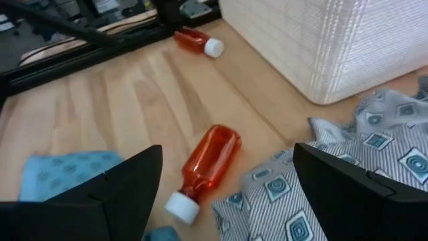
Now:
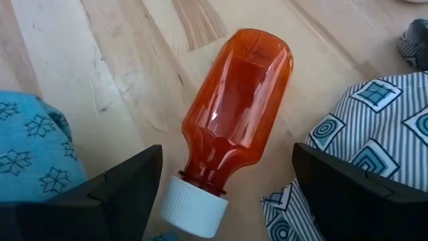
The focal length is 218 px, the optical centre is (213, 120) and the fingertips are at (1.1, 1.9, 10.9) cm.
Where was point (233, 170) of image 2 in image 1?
[203, 191]
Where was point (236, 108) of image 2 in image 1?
[209, 162]
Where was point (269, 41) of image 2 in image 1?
[225, 131]
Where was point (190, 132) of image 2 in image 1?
[183, 172]
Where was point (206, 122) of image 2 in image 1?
[193, 168]
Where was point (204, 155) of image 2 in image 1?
[190, 183]
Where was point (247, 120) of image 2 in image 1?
[214, 168]
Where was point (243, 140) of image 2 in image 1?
[210, 177]
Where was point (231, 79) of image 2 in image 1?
[208, 149]
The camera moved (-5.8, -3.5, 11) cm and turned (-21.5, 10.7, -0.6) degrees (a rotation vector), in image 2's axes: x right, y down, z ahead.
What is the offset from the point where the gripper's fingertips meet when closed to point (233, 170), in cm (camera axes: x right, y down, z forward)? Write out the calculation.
In image 1: (203, 191)
Lens distortion: small
Corrected for the turn = (203, 191) rotated by (21.5, -10.7, 0.6) degrees = (162, 107)
Parallax in x = 162 − 233 = -71 px
Pixels from centre = 162 − 213 = -51 px
Depth = (focal length × move right − pixels from centre × move ahead) ÷ parallax = (218 × (-5.8) − (-51) × 11) ÷ (-71) = (-1264.4 − (-561)) ÷ (-71) = -703.4 ÷ (-71) = 9.9 cm
Right of the camera = (x − centre x) × depth ÷ focal length = (233 − 213) × 9.9 ÷ 218 = 0.9 cm
Down from the camera = (y − centre y) × depth ÷ focal length = (170 − 120) × 9.9 ÷ 218 = 2.3 cm
Offset = (right, down, depth) − fingertips = (0.9, 2.3, 9.9) − (1.1, 1.9, 10.9) = (-0.2, 0.4, -1.0) cm
Between the fingers? yes
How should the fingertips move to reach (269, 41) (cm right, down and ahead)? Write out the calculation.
In image 1: (225, 131)
Lens distortion: small
Corrected for the turn = (225, 131) rotated by (21.5, -10.7, 0.6) degrees = (183, 46)
Parallax in x = 183 − 269 = -86 px
Pixels from centre = 183 − 213 = -30 px
Depth = (focal length × move right − pixels from centre × move ahead) ÷ parallax = (218 × (-5.8) − (-30) × 11) ÷ (-86) = (-1264.4 − (-330)) ÷ (-86) = -934.4 ÷ (-86) = 10.9 cm
Right of the camera = (x − centre x) × depth ÷ focal length = (269 − 213) × 10.9 ÷ 218 = 2.8 cm
Down from the camera = (y − centre y) × depth ÷ focal length = (41 − 120) × 10.9 ÷ 218 = -4.0 cm
Offset = (right, down, depth) − fingertips = (2.8, -4.0, 10.9) − (1.1, 1.9, 10.9) = (1.7, -5.9, 0.0) cm
Between the fingers? no
